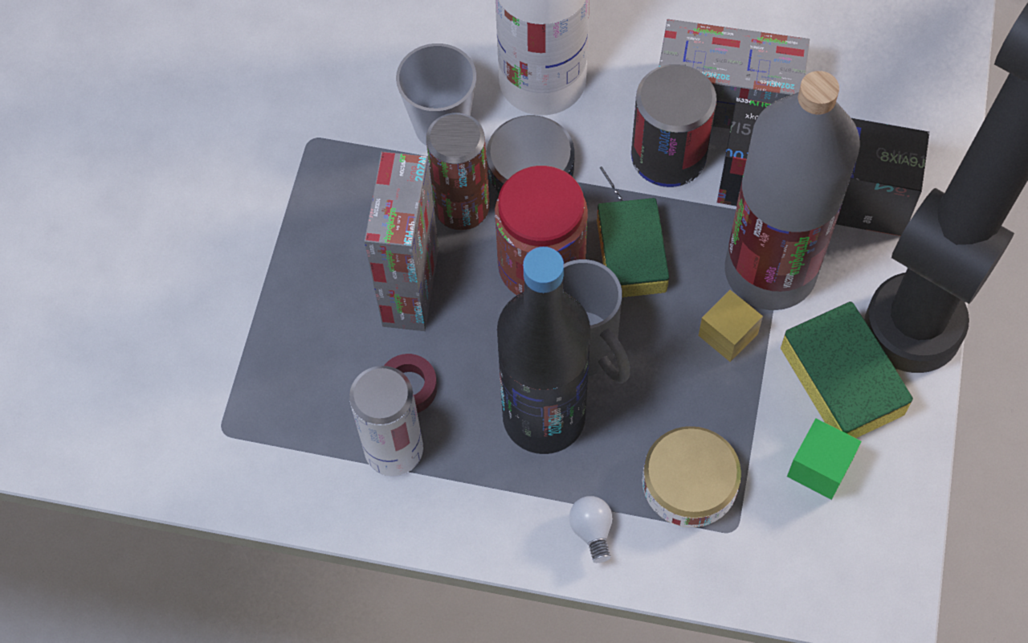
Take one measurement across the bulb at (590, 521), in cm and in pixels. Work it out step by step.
Physical size ~ 4.7 cm
Opposite edges: (590, 496), (590, 550)
Size in the image = 550 - 496 = 54 px
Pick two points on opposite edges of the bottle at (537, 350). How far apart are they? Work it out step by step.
Physical size ~ 7.3 cm
Opposite edges: (498, 350), (589, 350)
Size in the image = 589 - 498 = 91 px
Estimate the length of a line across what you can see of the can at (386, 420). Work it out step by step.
Physical size ~ 5.1 cm
Opposite edges: (357, 428), (416, 413)
Size in the image = sqrt((416 - 357)**2 + (428 - 413)**2) = 61 px
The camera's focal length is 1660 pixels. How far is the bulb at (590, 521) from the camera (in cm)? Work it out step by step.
Distance = focal length * physical size / size in the image = 1660 * 4.7 / 54 = 144.5 cm
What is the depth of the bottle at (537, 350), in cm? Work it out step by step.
Distance = focal length * physical size / size in the image = 1660 * 7.3 / 91 = 133.2 cm
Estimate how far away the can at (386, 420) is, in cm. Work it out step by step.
Distance = focal length * physical size / size in the image = 1660 * 5.1 / 61 = 138.8 cm
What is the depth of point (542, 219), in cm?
145.8
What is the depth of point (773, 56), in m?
1.584
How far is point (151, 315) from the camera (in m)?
1.564
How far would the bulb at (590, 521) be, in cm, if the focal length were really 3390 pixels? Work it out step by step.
Distance = focal length * physical size / size in the image = 3390 * 4.7 / 54 = 295.1 cm
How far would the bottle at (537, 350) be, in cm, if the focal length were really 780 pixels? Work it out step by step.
Distance = focal length * physical size / size in the image = 780 * 7.3 / 91 = 62.6 cm
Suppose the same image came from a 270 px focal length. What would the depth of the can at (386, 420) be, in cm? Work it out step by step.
Distance = focal length * physical size / size in the image = 270 * 5.1 / 61 = 22.6 cm
